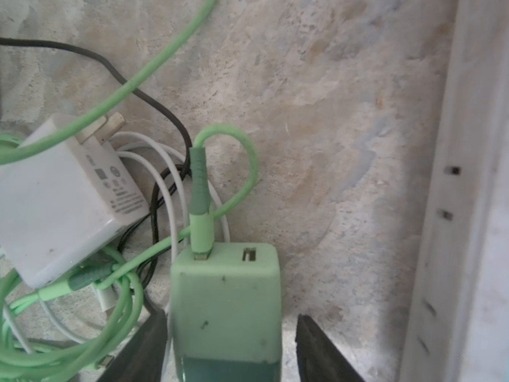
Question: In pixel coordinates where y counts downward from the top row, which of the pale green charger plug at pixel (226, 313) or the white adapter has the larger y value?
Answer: the pale green charger plug

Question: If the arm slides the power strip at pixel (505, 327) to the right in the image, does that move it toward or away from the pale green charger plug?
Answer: away from

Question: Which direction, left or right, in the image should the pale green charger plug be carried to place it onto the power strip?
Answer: right

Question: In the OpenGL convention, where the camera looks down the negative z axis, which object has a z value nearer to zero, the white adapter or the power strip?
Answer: the power strip

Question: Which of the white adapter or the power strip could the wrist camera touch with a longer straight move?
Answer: the white adapter

